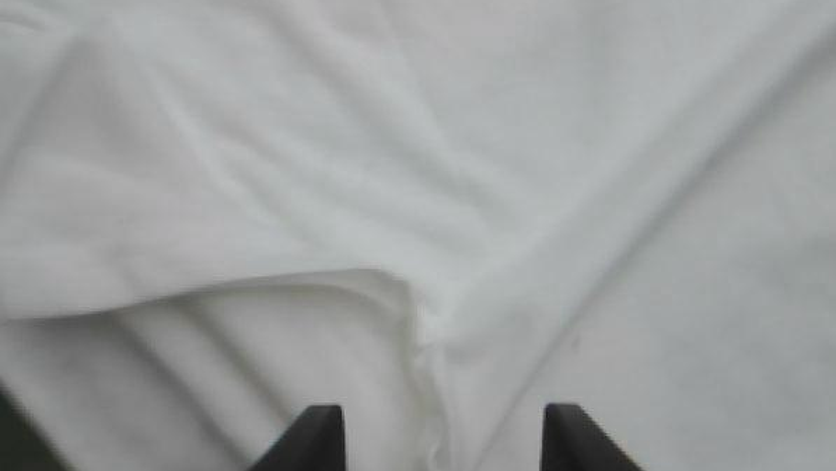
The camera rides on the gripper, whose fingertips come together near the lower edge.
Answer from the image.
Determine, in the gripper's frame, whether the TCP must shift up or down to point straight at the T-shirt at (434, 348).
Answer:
down
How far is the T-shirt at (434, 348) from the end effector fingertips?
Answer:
11.6 centimeters
